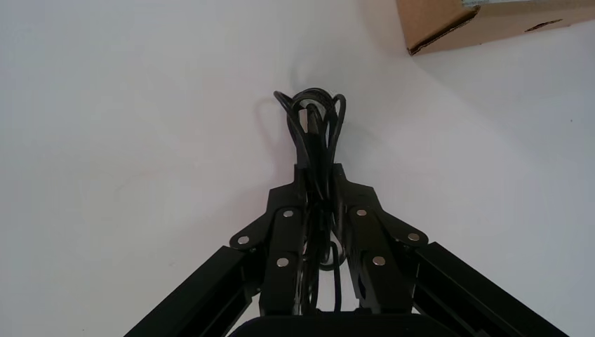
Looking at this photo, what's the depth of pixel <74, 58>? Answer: 14.2 cm or so.
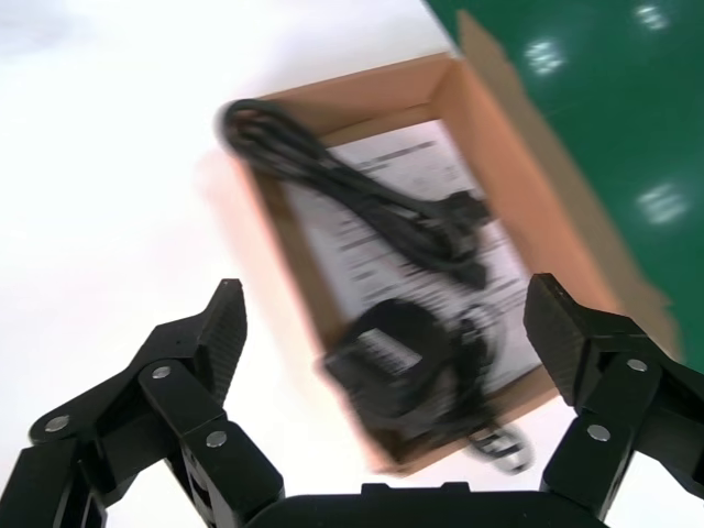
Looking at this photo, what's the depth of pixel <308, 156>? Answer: 29.6 cm or so.
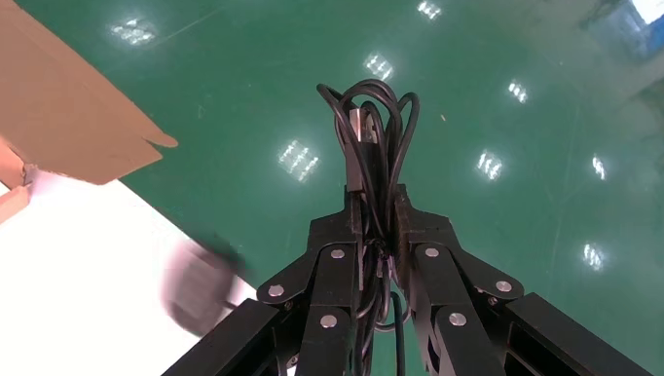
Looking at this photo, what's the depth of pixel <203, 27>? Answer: 66.3 cm or so.
